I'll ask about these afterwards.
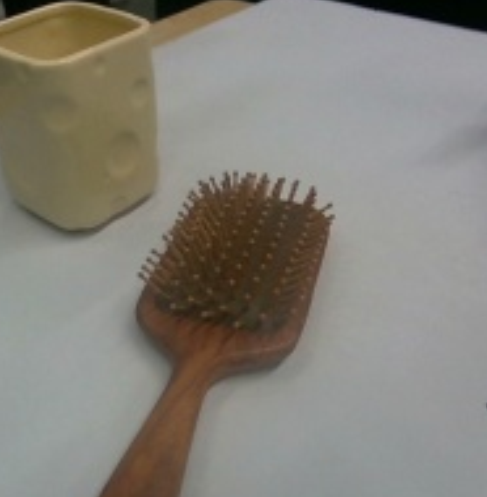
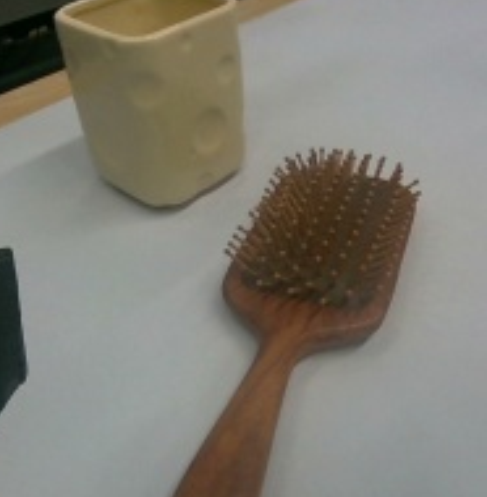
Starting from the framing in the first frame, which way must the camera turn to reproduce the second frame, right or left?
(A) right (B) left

(B) left

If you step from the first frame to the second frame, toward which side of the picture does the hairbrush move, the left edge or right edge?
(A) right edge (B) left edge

(A) right edge

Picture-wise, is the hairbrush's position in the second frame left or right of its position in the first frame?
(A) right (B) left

(A) right

